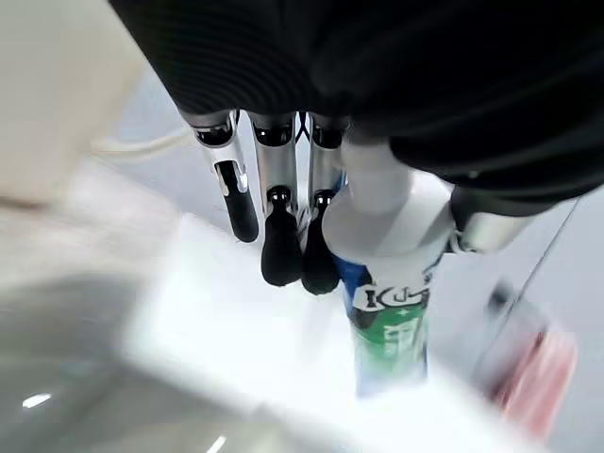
1. Let me know the depth of the spot at <94, 123>.
403 mm
2. The spot at <355, 167> further away than the spot at <8, 388>? True or false?
False
3. Compute the depth of the spot at <177, 54> in camera coordinates.
65 mm
